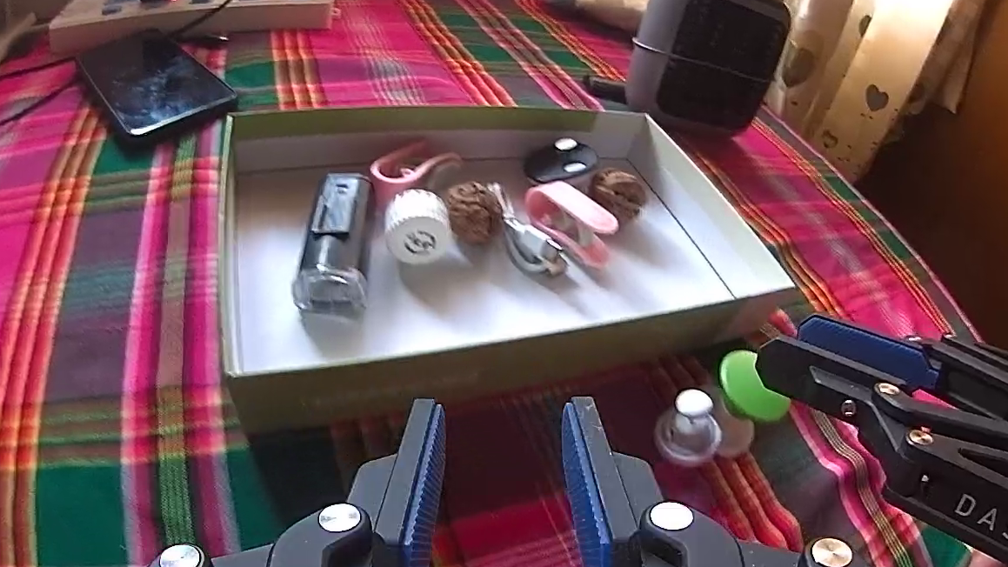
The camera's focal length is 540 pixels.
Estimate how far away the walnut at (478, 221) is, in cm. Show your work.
Actual size ~ 3.0 cm
Edge pixels: (464, 182), (488, 245)
Apparent size = sqrt((488 - 464)**2 + (245 - 182)**2) = 67 px
Distance from the camera = focal length * actual size / apparent size = 540 * 3.0 / 67 = 24.2 cm
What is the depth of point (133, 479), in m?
0.14
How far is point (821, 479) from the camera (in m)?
0.20
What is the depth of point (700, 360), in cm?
22.9
